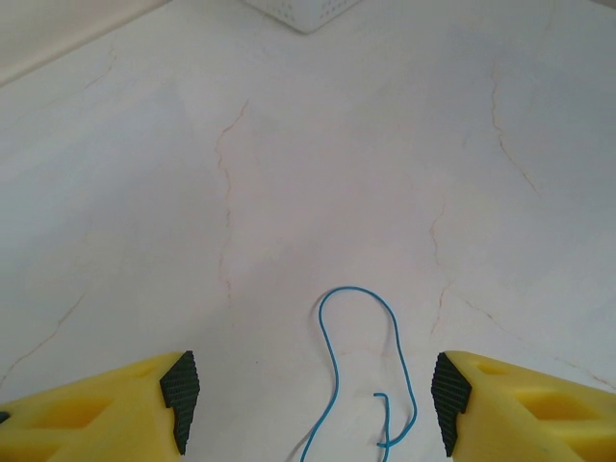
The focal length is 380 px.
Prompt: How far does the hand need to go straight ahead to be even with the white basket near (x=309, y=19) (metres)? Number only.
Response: 0.403

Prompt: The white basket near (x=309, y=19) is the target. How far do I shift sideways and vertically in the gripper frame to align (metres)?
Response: left: 0.004, then up: 0.102

